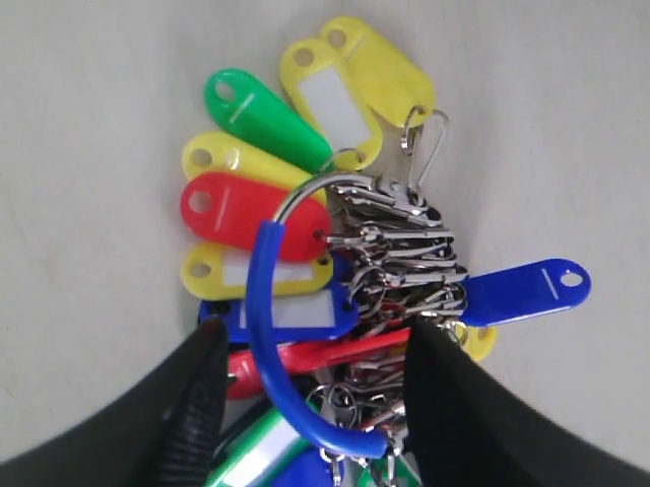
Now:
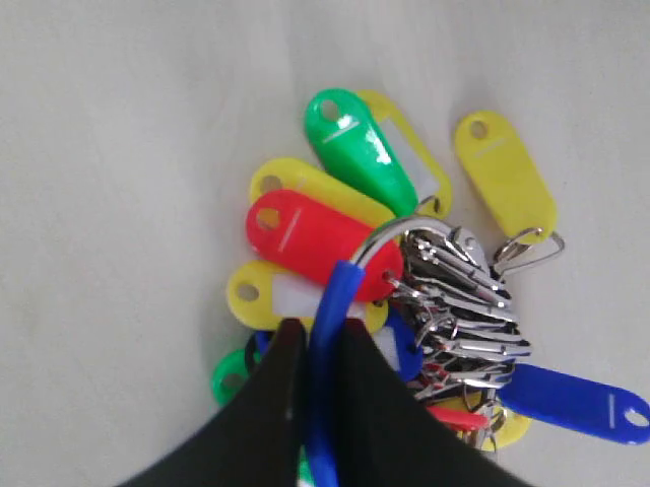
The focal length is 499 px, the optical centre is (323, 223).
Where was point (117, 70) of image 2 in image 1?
[119, 56]
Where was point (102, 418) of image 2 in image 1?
[110, 363]
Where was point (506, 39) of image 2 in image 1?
[473, 26]
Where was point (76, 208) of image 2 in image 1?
[85, 178]
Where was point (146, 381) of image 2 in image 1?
[149, 332]
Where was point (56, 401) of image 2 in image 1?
[70, 347]
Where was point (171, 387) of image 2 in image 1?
[171, 337]
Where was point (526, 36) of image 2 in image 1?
[492, 23]
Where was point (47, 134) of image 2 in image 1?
[58, 113]
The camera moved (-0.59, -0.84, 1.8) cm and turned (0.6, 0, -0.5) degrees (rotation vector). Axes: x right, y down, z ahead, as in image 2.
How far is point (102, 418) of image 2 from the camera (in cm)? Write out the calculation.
Match in image 1: (110, 363)
Lens distortion: small
Corrected for the turn = (110, 363) rotated by (-0.6, 0, 0.5) degrees = (108, 367)
Shift in y = 367 - 418 = -51 px
Pixels from centre = 367 - 223 = 144 px
Depth = (focal length · move down - pixels from centre · move ahead) / shift = (499 · (-0.84) - 144 · 1.8) / (-51) = (-419.16 - 259.2) / (-51) = -678.36 / (-51) = 13.3 cm
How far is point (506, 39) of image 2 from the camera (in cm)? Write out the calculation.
Match in image 1: (473, 26)
Lens distortion: small
Corrected for the turn = (473, 26) rotated by (-0.6, 0, 0.5) degrees = (474, 33)
Shift in x = 474 - 506 = -32 px
Pixels from centre = 474 - 323 = 151 px
Depth = (focal length · move right - pixels from centre · move ahead) / shift = (499 · (-0.59) - 151 · 1.8) / (-32) = (-294.41 - 271.8) / (-32) = -566.21 / (-32) = 17.7 cm
